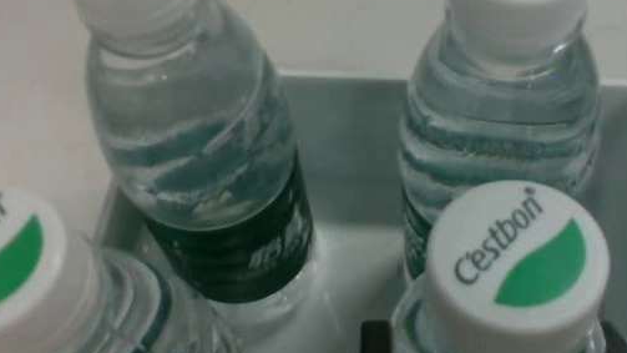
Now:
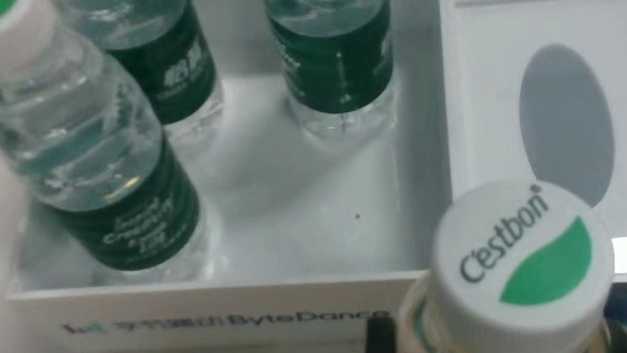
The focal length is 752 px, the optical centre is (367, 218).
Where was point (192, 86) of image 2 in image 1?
[283, 264]
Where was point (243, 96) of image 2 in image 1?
[343, 254]
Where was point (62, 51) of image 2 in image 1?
[108, 323]
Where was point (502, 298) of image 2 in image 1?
moved
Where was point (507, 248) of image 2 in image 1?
moved
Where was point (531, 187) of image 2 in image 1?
moved
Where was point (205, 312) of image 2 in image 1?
out of view
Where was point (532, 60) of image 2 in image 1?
out of view
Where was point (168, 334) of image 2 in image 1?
out of view
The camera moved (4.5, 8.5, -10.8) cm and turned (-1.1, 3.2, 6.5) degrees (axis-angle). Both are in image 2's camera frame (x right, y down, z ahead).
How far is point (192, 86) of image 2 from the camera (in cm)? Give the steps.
Same point in image 1: (283, 264)
Lens distortion: small
Without the rotation = (283, 264) rotated by (1.1, -3.2, -6.5) degrees = (245, 262)
Parallax in y = 262 - 86 = 176 px
Pixels from centre = 262 - 218 = 44 px
Depth = (focal length * move down - pixels from centre * move ahead) / parallax = (752 * 8.5 - 44 * (-10.8)) / 176 = (6392 - (-475.2)) / 176 = 6867.2 / 176 = 39.0 cm
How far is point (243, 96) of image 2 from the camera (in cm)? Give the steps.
Same point in image 1: (343, 254)
Lens distortion: small
Without the rotation = (343, 254) rotated by (1.1, -3.2, -6.5) degrees = (304, 245)
Parallax in y = 245 - 96 = 149 px
Pixels from centre = 245 - 218 = 27 px
Depth = (focal length * move down - pixels from centre * move ahead) / parallax = (752 * 8.5 - 27 * (-10.8)) / 149 = (6392 - (-291.6)) / 149 = 6683.6 / 149 = 44.9 cm
